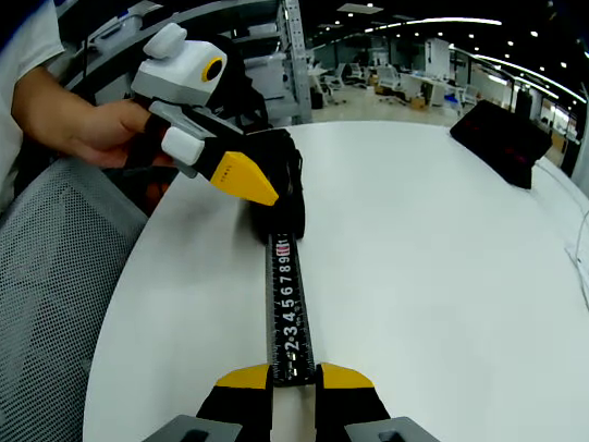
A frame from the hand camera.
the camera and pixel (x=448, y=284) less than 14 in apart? yes
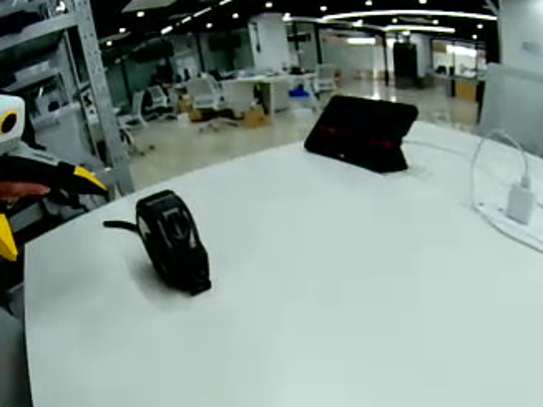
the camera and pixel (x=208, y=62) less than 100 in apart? no
